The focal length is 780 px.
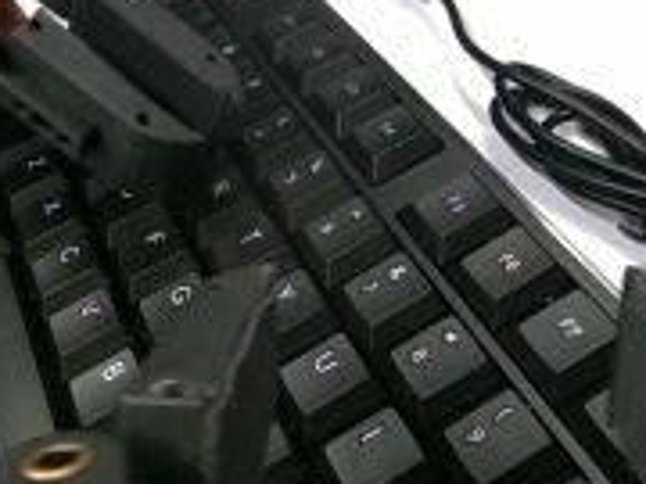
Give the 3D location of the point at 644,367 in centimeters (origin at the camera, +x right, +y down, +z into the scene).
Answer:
(3.8, 1.5, 8.9)

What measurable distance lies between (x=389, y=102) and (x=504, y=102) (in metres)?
0.030

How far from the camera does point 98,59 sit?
16.4 centimetres

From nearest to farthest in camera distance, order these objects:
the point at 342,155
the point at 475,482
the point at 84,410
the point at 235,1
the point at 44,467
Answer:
the point at 44,467, the point at 475,482, the point at 84,410, the point at 342,155, the point at 235,1

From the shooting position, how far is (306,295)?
0.519 feet

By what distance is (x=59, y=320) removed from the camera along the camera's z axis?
17.3cm

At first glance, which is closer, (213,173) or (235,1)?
(213,173)

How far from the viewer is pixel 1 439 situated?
0.159 meters

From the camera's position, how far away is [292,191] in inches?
6.99

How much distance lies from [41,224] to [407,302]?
0.098m

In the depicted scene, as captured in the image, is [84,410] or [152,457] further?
[84,410]

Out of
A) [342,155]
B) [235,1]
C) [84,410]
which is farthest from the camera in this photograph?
[235,1]

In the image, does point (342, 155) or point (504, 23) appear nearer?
point (342, 155)

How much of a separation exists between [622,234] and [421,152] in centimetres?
4.9

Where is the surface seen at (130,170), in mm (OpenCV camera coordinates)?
(-40, -15, 167)

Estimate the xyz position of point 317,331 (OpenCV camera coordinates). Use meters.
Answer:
(-0.001, 0.018, 0.153)

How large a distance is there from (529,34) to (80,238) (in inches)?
5.38

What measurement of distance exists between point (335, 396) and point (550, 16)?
0.472 ft

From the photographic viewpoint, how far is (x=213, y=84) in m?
0.169

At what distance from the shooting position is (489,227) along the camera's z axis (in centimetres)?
15.8

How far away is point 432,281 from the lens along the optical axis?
155 mm

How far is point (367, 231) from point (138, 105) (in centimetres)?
5.4

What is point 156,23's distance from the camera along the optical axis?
17.2cm
